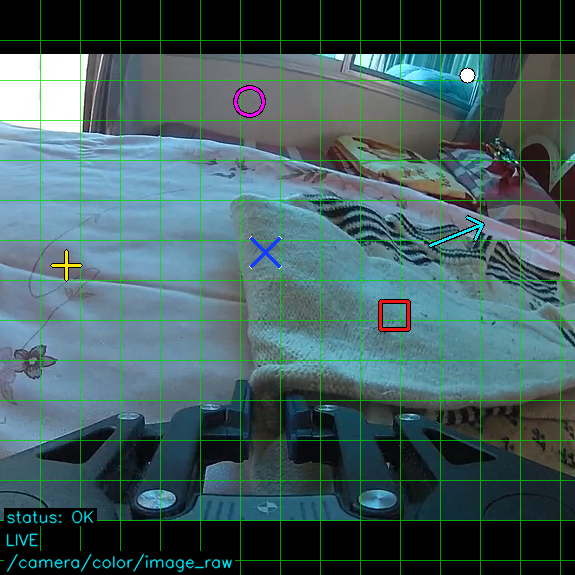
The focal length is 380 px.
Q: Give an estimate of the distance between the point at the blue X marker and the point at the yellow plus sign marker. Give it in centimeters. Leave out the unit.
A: 12.0
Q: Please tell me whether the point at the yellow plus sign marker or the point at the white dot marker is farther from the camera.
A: point at the white dot marker
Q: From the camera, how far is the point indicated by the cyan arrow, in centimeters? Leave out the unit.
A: 46.5
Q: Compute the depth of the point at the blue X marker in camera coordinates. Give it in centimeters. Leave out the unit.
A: 20.4
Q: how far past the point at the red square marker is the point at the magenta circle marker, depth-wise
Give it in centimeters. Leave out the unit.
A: 143.7
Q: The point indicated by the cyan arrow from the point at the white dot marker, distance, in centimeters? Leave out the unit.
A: 217.9
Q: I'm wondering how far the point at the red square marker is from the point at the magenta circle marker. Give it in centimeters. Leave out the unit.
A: 171.2
